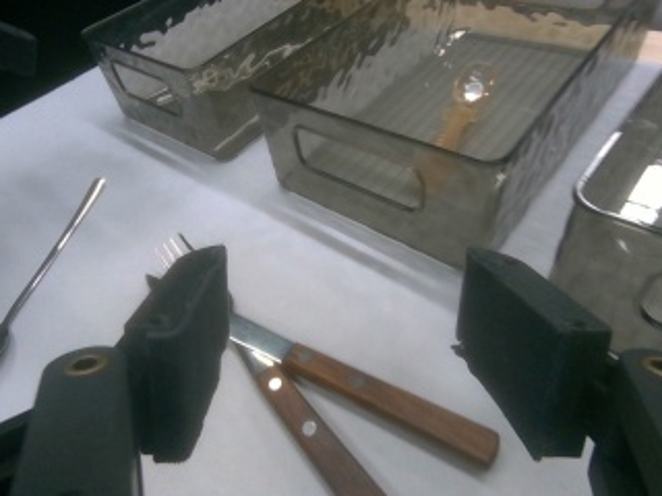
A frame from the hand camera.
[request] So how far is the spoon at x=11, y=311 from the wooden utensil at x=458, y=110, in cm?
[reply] 32.5 cm.
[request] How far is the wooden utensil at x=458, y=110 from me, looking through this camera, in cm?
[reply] 32.6 cm.
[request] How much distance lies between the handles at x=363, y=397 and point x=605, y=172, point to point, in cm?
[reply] 13.8 cm.
